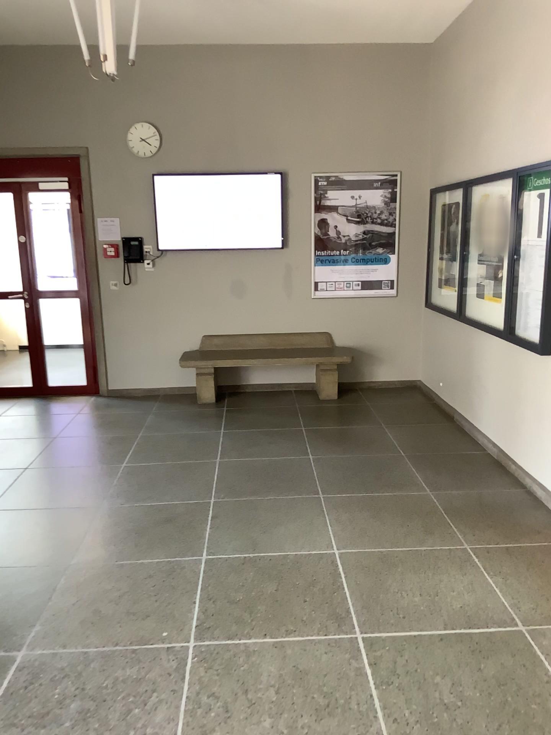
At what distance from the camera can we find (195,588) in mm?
2883

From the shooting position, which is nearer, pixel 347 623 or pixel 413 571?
pixel 347 623

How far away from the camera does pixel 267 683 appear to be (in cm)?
227

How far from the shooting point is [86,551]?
3.25 m

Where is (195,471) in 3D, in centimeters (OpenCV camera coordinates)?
(-55, 78, 428)

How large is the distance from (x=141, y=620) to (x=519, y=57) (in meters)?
3.96

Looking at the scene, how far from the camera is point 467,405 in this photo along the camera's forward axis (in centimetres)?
488

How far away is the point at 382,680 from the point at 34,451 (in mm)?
3380

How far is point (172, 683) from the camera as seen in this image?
229cm

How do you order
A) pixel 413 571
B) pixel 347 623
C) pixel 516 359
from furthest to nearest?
pixel 516 359, pixel 413 571, pixel 347 623

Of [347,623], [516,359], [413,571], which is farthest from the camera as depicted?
[516,359]

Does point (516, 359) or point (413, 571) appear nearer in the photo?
point (413, 571)

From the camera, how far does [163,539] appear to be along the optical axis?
335cm

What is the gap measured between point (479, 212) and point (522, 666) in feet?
10.5

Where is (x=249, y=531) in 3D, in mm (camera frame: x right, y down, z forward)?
(-137, 954, 3412)

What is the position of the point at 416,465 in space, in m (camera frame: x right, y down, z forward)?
(0.99, 0.74, 4.28)

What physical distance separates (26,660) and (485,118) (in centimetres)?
434

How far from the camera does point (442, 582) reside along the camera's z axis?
2.88 m

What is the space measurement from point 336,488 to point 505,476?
1155mm

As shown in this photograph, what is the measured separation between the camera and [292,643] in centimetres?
248

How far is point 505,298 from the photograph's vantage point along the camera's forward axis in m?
4.23

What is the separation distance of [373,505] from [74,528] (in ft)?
5.72
